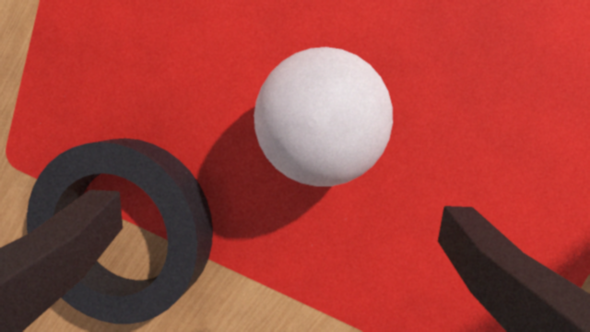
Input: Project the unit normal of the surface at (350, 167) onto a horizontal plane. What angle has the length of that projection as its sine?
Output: 51°
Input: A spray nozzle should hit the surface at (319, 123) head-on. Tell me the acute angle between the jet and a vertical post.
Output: 8°
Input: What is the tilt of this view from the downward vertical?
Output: 14°
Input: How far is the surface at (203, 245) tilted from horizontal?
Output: 90°
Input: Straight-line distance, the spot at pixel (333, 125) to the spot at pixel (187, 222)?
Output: 11.3 cm
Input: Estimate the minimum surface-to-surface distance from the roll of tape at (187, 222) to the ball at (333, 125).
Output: 5.8 cm
